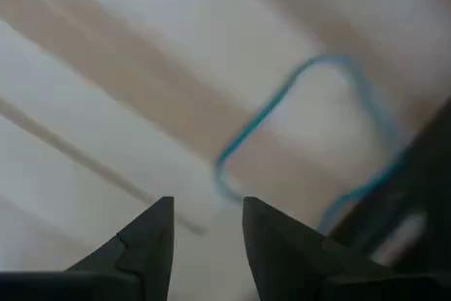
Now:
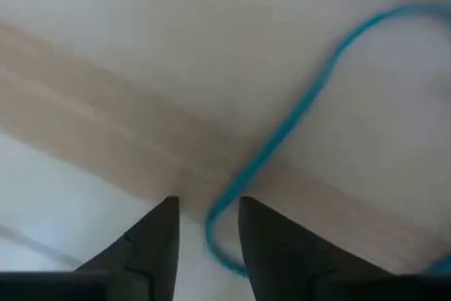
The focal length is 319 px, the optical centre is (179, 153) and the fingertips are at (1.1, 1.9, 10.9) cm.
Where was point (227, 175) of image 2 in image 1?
[233, 131]
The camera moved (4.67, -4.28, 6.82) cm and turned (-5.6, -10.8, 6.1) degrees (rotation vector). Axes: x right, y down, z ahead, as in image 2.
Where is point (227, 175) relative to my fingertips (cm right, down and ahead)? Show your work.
In image 1: (233, 131)
Lens distortion: small
With the camera's turn undone = (233, 131) rotated by (5.6, 10.8, -6.1) degrees = (294, 88)
Shift in y = 88 - 175 = -87 px
Pixels from centre = 88 - 153 = -65 px
Depth = (focal length * move down - pixels from centre * move ahead) / shift = (319 * (-4.28) - (-65) * 6.82) / (-87) = (-1365.32 - (-443.3)) / (-87) = -922.02 / (-87) = 10.6 cm
Right of the camera = (x - centre x) * depth / focal length = (227 - 179) * 10.6 / 319 = 1.6 cm
Down from the camera = (y - centre y) * depth / focal length = (175 - 153) * 10.6 / 319 = 0.7 cm
Offset = (right, down, depth) - fingertips = (1.6, 0.7, 10.6) - (1.1, 1.9, 10.9) = (0.5, -1.2, -0.3) cm
Would the fingertips close on that exact spot? maybe
